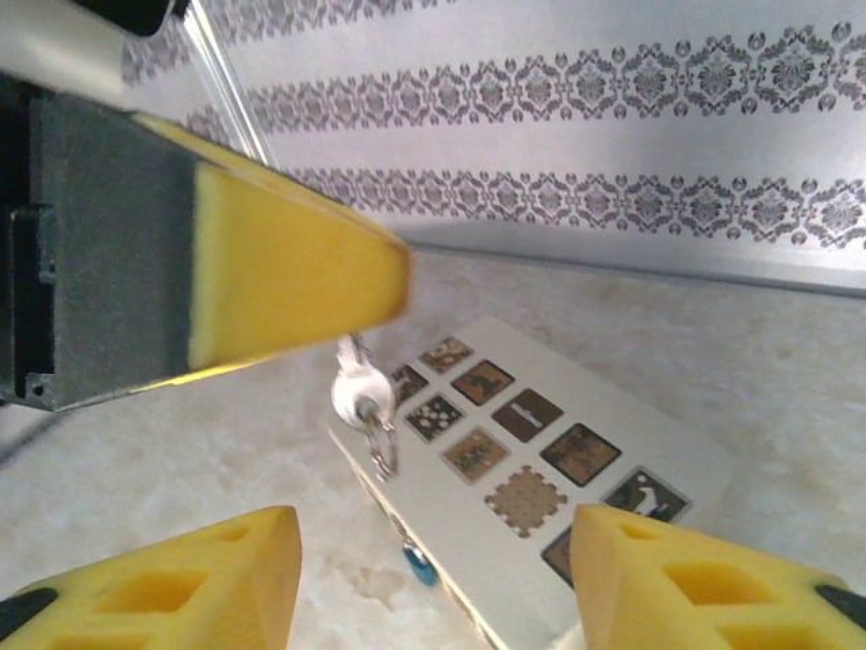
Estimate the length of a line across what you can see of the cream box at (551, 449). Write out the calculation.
Real span ~ 17.7 cm
Edge pixels: (420, 547), (627, 394)
Span in the image = sqrt((627 - 420)**2 + (547 - 394)**2) = 257 px
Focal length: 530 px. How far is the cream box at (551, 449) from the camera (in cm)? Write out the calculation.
Depth = focal length * real span / span in the image = 530 * 17.7 / 257 = 36.5 cm
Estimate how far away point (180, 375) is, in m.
0.091
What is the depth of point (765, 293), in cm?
54.5
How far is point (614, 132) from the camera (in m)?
0.572
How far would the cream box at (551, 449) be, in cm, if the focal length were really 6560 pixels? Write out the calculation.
Depth = focal length * real span / span in the image = 6560 * 17.7 / 257 = 451.8 cm
